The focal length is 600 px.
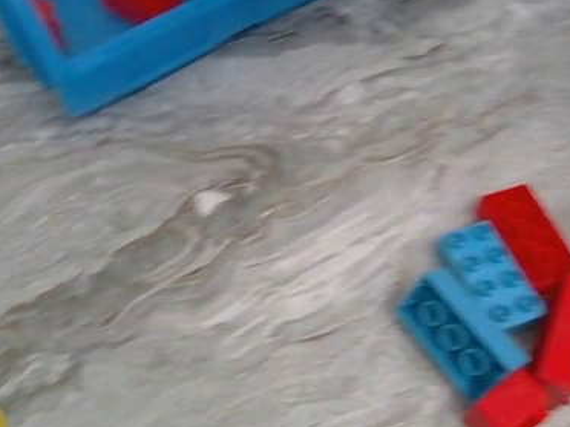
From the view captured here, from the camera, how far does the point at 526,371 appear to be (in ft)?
0.966

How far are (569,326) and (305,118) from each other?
21.7cm

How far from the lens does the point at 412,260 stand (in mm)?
355

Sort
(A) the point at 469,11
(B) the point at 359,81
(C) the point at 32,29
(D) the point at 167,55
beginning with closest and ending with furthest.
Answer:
1. (C) the point at 32,29
2. (D) the point at 167,55
3. (B) the point at 359,81
4. (A) the point at 469,11

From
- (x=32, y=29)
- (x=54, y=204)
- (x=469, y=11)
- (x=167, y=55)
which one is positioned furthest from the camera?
(x=469, y=11)

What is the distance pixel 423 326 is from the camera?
0.321 metres

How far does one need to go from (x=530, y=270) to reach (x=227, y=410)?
18.0 cm

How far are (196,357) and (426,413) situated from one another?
0.124m

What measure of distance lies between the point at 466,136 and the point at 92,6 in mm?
314

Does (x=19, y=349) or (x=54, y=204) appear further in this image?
(x=54, y=204)

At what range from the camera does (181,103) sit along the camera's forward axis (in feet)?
1.417

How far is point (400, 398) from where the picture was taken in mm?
310

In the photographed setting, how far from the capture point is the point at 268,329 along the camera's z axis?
0.333 metres

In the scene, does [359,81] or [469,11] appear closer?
[359,81]

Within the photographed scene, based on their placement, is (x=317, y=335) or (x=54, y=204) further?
(x=54, y=204)

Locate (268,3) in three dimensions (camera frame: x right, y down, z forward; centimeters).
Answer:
(-1.2, -15.4, 44.1)

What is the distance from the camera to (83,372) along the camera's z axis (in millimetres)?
322

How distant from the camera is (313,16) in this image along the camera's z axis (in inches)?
19.02

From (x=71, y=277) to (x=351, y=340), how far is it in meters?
0.167

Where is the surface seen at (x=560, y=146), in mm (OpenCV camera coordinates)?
(186, -46, 401)

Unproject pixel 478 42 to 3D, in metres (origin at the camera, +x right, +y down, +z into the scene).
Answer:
(0.150, -0.133, 0.461)

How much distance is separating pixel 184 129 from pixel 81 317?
147 mm

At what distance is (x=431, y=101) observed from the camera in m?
0.427
